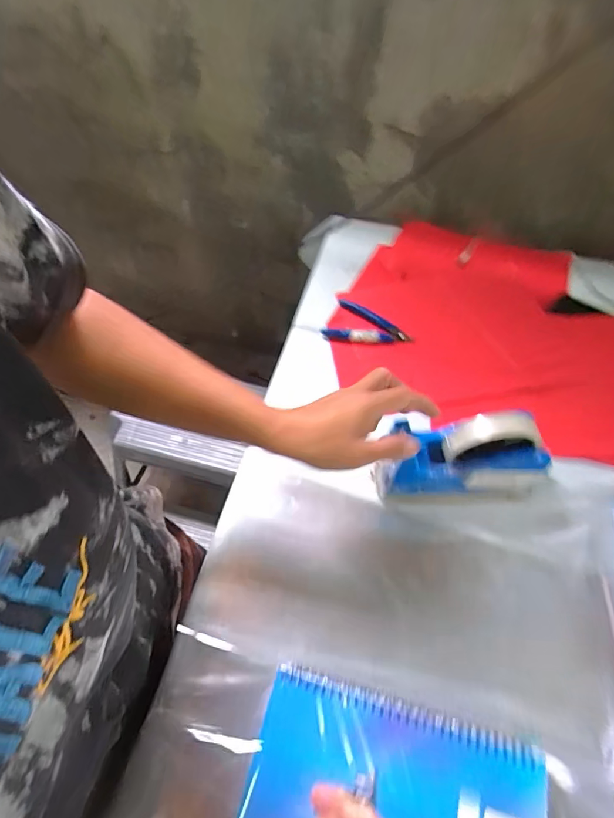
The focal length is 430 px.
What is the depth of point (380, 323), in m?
0.584
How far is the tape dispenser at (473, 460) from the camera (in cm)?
43.5
